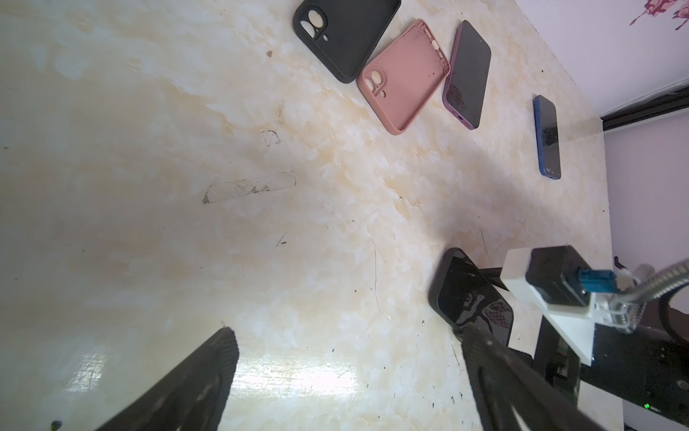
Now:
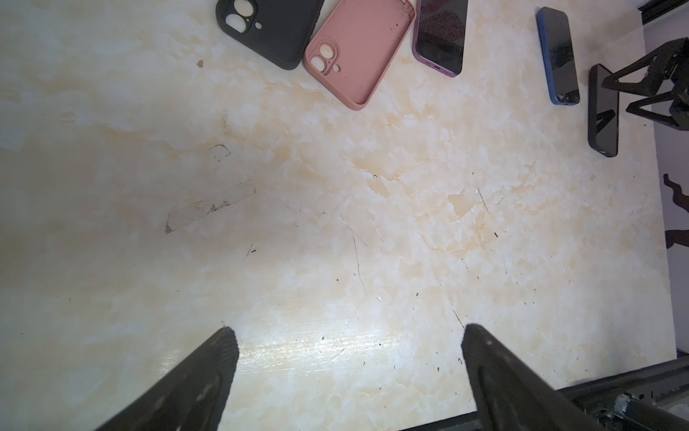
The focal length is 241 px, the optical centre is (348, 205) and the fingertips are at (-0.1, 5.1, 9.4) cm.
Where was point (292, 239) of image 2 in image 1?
[321, 239]
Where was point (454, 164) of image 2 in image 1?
[465, 205]
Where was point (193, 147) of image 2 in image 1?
[247, 126]
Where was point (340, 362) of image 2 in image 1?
[345, 380]
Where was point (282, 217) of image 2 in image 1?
[315, 216]
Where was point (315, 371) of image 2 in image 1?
[320, 386]
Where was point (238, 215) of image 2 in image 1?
[276, 203]
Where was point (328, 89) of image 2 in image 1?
[373, 109]
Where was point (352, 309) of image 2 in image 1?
[364, 324]
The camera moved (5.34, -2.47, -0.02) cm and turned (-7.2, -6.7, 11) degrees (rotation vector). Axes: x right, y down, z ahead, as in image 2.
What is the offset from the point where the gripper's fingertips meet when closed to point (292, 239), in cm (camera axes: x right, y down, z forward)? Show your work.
Same point in image 1: (321, 239)
Lens distortion: small
Corrected for the turn = (321, 239) rotated by (7.2, 6.7, -11) degrees = (353, 210)
Shift in x = 353 - 292 = 61 px
Pixels from centre = 353 - 348 = 5 px
Depth = (focal length * move right - pixels from centre * move ahead) / shift = (241 * 5.34 - 5 * (-0.02)) / 61 = (1286.94 - (-0.1)) / 61 = 1287.04 / 61 = 21.1 cm
Right of the camera: about -4.9 cm
Down from the camera: about 2.7 cm
From the fingertips = (right, down, depth) - fingertips = (-4.9, 2.7, 21.1) - (-0.1, 5.1, 9.4) = (-4.8, -2.4, 11.7) cm
Between the fingers? no
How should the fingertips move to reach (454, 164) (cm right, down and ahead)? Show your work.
Same point in image 1: (465, 205)
Lens distortion: small
Corrected for the turn = (465, 205) rotated by (7.2, 6.7, -11) degrees = (499, 147)
Shift in x = 499 - 454 = 45 px
Pixels from centre = 499 - 348 = 151 px
Depth = (focal length * move right - pixels from centre * move ahead) / shift = (241 * 5.34 - 151 * (-0.02)) / 45 = (1286.94 - (-3.02)) / 45 = 1289.96 / 45 = 28.7 cm
Right of the camera: about 12.7 cm
Down from the camera: about -4.6 cm
From the fingertips = (right, down, depth) - fingertips = (12.7, -4.6, 28.7) - (-0.1, 5.1, 9.4) = (12.8, -9.7, 19.3) cm
Between the fingers? no
